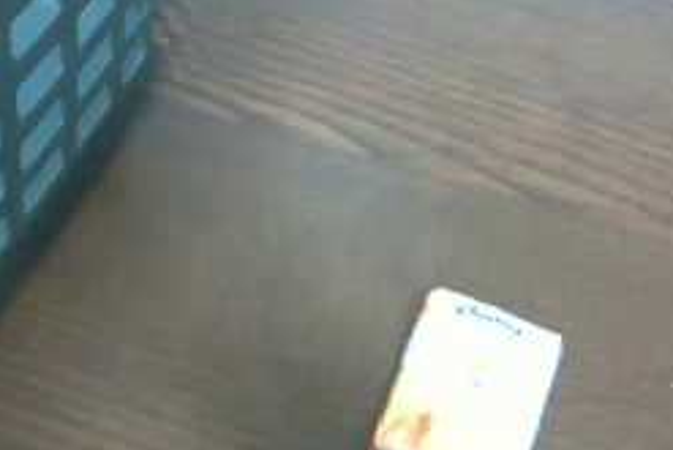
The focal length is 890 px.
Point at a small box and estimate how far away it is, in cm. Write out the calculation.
Position in the image: (461, 413)
Opposite edges: (395, 382), (537, 430)
Span in the image = √((537 − 395)² + (430 − 382)²) = 150 px
True span ≈ 5.2 cm
Distance from the camera = focal length × true span ÷ span in the image = 890 × 5.2 ÷ 150 = 30.9 cm
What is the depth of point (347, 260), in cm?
36.3
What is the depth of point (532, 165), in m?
0.41
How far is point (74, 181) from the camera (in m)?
0.33
